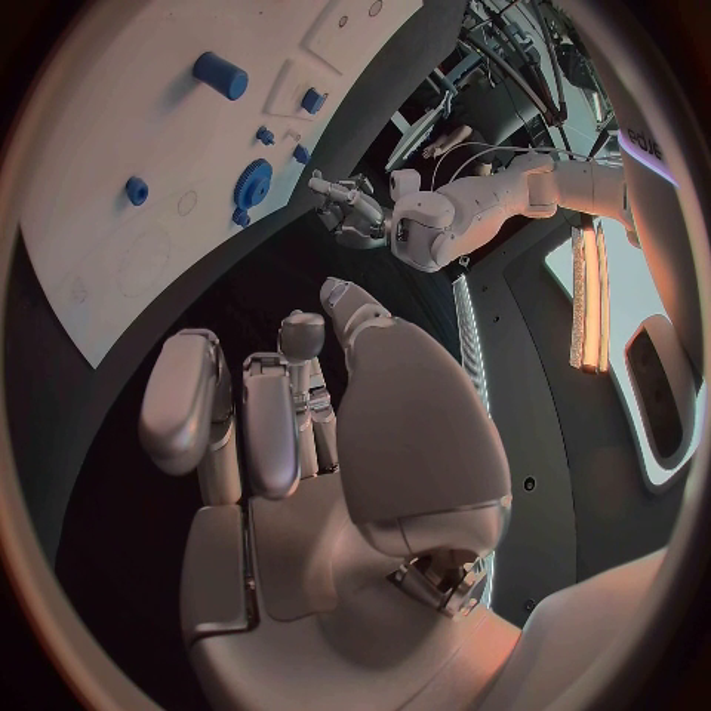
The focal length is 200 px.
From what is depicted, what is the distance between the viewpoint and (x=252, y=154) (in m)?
0.173

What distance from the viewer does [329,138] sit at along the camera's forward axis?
0.963 ft

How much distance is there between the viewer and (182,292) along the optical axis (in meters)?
0.227

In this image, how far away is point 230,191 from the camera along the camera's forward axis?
0.186m

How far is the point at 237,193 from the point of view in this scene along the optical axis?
7.55 inches

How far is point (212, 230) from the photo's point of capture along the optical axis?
0.665 feet

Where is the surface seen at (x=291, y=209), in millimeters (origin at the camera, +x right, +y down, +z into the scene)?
(-130, -256, 381)

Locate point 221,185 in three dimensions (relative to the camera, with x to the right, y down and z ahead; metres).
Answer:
(-0.145, -0.153, 0.166)

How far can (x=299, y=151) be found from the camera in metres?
0.240

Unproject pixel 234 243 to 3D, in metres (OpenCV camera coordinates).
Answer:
(-0.194, -0.151, 0.282)

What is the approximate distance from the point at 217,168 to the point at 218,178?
0.043 ft

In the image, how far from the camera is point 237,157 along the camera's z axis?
15.6 centimetres

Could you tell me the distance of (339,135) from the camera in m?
0.313
